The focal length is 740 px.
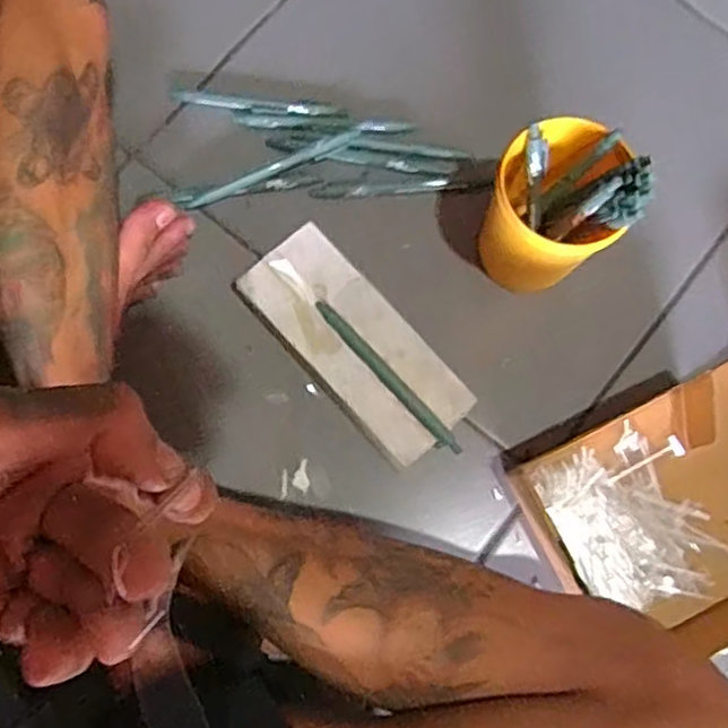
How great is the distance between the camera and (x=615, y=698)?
0.366m

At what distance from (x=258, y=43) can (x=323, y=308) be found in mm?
244

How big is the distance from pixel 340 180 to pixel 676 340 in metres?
0.289

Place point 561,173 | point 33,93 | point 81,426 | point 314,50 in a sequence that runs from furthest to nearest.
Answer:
1. point 314,50
2. point 561,173
3. point 33,93
4. point 81,426

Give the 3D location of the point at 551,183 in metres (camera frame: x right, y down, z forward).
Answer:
(0.124, -0.120, 0.490)

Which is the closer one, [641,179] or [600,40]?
[641,179]

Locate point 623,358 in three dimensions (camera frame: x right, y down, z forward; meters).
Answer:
(0.199, -0.004, 0.564)

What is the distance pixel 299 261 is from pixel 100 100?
16.5 centimetres

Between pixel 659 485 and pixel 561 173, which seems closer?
pixel 561 173

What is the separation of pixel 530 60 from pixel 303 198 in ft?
0.771

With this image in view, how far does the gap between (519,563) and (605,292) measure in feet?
0.720

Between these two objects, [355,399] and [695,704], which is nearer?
[695,704]

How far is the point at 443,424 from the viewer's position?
510mm

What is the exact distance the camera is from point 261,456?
1.977ft

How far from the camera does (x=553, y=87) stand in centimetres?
64.0

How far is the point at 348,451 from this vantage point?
0.603 m

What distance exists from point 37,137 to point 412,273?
0.281 metres

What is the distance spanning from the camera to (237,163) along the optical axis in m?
0.577

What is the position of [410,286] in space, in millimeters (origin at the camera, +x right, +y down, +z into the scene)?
(37, -61, 580)

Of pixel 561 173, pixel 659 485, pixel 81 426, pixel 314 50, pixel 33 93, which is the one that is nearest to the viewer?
pixel 81 426

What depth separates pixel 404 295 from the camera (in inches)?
22.87

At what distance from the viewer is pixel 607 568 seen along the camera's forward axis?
20.71 inches

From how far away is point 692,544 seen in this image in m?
0.534
